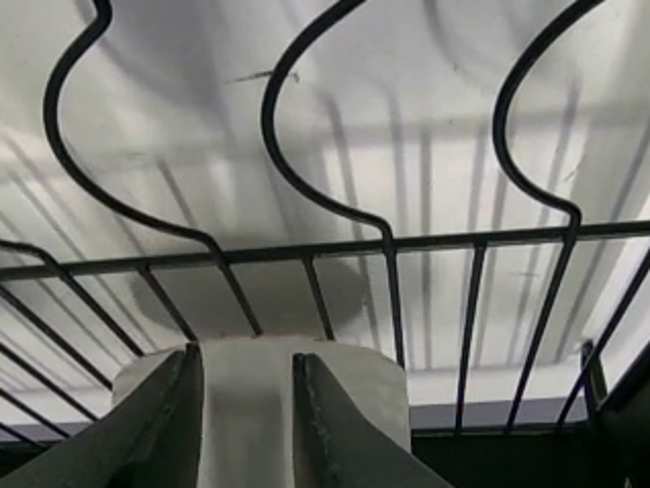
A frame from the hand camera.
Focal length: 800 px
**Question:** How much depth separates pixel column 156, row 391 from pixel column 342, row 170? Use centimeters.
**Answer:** 6.6

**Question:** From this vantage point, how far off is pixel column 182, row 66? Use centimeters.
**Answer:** 15.2

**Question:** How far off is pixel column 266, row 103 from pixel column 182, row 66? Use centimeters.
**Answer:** 1.7

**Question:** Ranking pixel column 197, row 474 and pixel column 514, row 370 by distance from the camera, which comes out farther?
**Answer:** pixel column 514, row 370

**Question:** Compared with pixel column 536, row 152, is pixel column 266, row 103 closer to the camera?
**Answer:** Yes

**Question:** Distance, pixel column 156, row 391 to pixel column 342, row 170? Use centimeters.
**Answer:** 8.2

